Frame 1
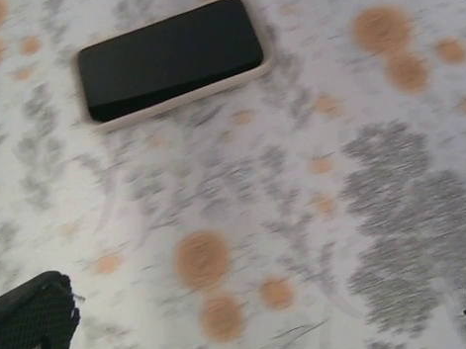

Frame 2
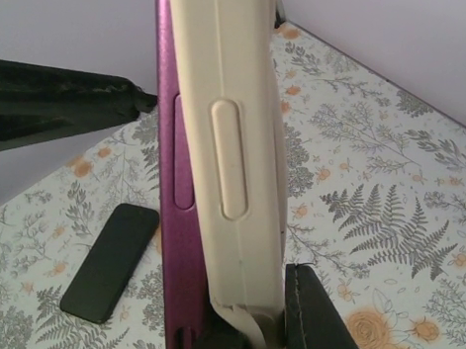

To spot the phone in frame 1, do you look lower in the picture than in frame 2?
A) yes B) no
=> B
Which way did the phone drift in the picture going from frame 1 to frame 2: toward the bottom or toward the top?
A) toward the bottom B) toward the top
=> A
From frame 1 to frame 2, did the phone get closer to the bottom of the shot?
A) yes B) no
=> A
